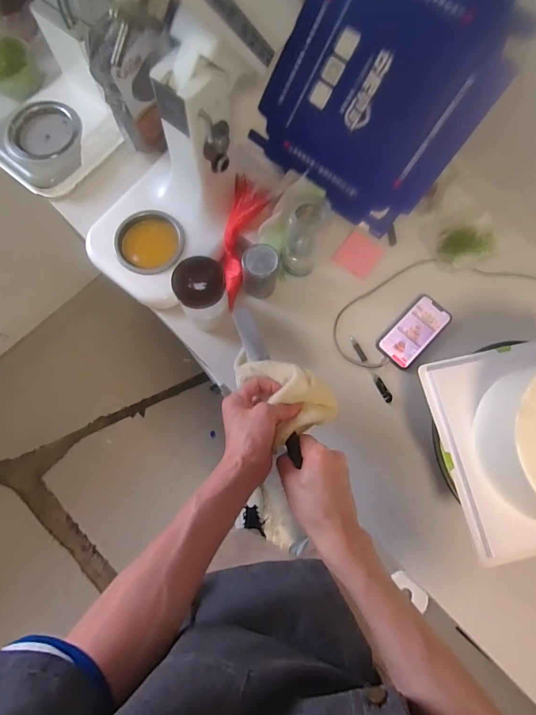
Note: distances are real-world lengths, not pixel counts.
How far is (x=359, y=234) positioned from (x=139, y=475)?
115.5cm

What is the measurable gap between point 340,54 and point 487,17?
8.81 inches

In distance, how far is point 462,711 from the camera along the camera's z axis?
304mm

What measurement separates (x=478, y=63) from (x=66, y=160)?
0.758 meters

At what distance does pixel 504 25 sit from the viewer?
1.715 ft

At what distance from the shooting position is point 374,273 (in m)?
0.743

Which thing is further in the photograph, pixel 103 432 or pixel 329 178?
pixel 103 432

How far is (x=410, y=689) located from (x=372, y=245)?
669mm

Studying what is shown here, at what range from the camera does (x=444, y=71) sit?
0.578 metres

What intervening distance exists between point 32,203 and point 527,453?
1419 mm

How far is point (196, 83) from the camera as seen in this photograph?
0.496m

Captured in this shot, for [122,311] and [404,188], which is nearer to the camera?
[404,188]

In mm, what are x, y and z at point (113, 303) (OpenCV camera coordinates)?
(-650, -231, 1545)

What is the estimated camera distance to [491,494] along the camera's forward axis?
20.65 inches

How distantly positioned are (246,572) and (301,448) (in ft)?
0.621

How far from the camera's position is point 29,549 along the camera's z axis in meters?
1.320

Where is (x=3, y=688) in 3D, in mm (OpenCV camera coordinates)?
(-176, 219, 255)

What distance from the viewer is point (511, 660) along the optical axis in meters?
0.636

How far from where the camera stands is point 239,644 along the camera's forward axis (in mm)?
329

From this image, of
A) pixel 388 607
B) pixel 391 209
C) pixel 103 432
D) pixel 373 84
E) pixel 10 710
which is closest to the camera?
pixel 10 710

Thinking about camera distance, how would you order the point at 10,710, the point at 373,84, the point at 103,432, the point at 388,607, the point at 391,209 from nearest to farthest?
the point at 10,710, the point at 388,607, the point at 373,84, the point at 391,209, the point at 103,432

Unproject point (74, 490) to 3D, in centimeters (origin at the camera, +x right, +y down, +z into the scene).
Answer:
(-71.2, 48.6, 138.1)

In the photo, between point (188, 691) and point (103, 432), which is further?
point (103, 432)
